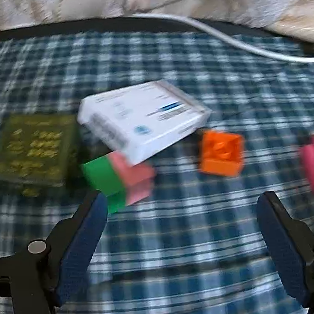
Input: I need the width of the orange brick at x=221, y=153. Give it in centimetres. A rough figure will do. Just the number.
Output: 4
